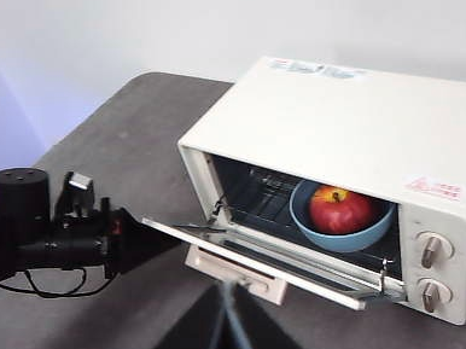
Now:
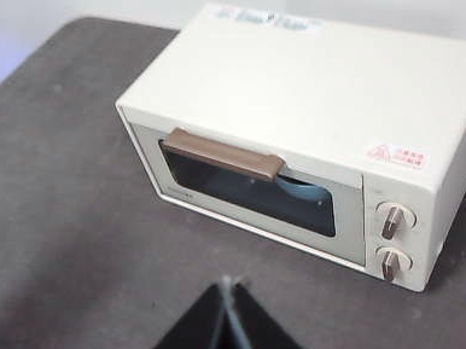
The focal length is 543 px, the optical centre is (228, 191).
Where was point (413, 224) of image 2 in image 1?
[451, 253]
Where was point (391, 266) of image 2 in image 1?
[432, 297]
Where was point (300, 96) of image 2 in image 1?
[344, 136]
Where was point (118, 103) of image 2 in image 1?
[180, 142]
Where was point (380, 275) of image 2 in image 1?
[422, 308]
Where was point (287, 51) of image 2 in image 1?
[334, 97]
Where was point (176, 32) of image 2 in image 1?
[232, 83]
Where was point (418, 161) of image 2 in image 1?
[454, 193]
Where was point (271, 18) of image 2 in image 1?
[320, 68]
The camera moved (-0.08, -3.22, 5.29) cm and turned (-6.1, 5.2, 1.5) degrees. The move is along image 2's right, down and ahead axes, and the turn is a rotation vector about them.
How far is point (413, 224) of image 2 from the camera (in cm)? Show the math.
Match in image 1: (451, 253)
Lens distortion: small
Corrected for the turn = (451, 253) rotated by (6.1, -5.2, -1.5) degrees = (395, 189)
Disparity in y = 189 - 224 = -35 px
Pixels from centre = 189 - 191 = -2 px
Depth = (focal length × move down - pixels from centre × move ahead) / disparity = (543 × (-3.22) - (-2) × 5.29) / (-35) = (-1748.46 - (-10.58)) / (-35) = -1737.88 / (-35) = 49.7 cm
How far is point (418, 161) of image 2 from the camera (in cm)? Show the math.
Match in image 1: (454, 193)
Lens distortion: small
Corrected for the turn = (454, 193) rotated by (6.1, -5.2, -1.5) degrees = (398, 131)
Disparity in y = 131 - 161 = -30 px
Pixels from centre = 131 - 191 = -60 px
Depth = (focal length × move down - pixels from centre × move ahead) / disparity = (543 × (-3.22) - (-60) × 5.29) / (-30) = (-1748.46 - (-317.4)) / (-30) = -1431.06 / (-30) = 47.7 cm
